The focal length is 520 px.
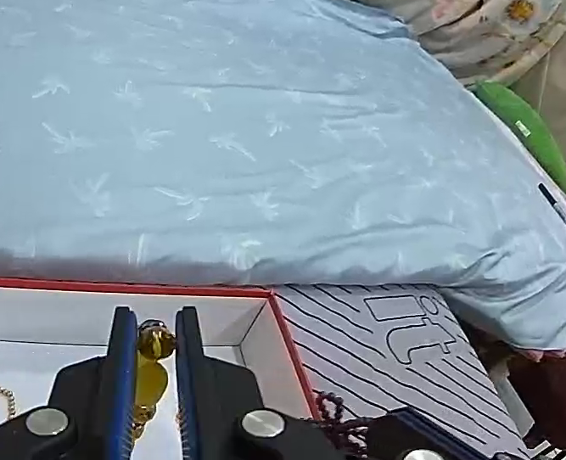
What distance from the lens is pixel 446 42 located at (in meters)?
1.221

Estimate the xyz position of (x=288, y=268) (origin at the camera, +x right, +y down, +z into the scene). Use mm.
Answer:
(5, 33, 450)

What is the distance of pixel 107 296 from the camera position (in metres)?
0.315

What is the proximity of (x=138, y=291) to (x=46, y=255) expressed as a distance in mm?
81

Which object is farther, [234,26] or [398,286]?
[234,26]

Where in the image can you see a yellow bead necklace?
(153, 373)

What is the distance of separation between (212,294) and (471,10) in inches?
43.58

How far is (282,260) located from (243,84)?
0.318 m

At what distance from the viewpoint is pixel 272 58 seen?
0.794 metres

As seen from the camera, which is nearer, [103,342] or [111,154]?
[103,342]

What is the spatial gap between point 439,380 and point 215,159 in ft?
1.010

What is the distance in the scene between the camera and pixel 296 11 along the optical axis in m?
0.999

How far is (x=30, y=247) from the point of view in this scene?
34.0cm

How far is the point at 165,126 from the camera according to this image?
1.716ft

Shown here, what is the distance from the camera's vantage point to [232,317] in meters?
0.374

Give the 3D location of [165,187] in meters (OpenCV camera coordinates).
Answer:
(-0.103, -0.038, 0.452)

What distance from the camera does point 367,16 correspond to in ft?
3.706

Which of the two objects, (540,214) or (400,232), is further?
(540,214)
